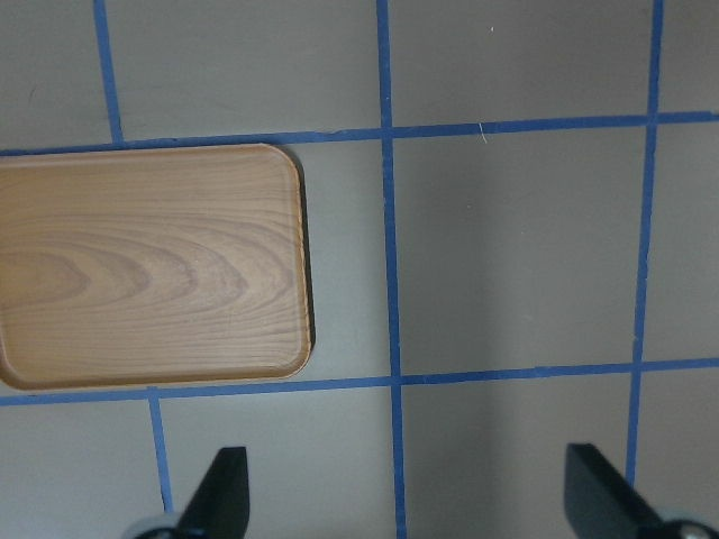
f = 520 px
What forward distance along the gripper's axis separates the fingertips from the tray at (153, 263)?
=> Close to 33.2cm.
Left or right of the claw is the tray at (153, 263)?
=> Left, judging by the image.
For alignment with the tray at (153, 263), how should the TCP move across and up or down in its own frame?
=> Go 20.9cm left and 3.0cm up.
